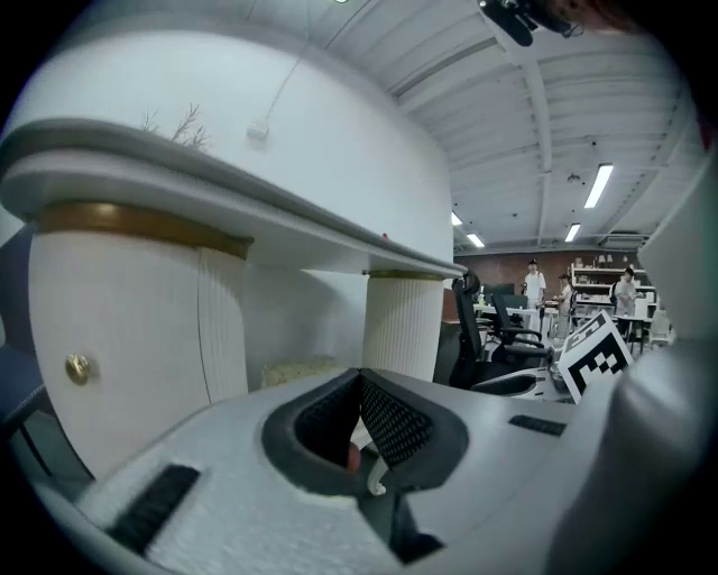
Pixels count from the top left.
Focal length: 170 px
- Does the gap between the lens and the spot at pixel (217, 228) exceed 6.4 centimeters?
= yes
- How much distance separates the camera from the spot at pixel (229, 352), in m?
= 0.209
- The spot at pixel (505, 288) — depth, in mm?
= 2642
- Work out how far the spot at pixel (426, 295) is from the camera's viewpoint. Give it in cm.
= 49.4
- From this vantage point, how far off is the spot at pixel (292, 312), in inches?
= 26.8
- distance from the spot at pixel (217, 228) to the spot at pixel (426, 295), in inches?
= 20.0
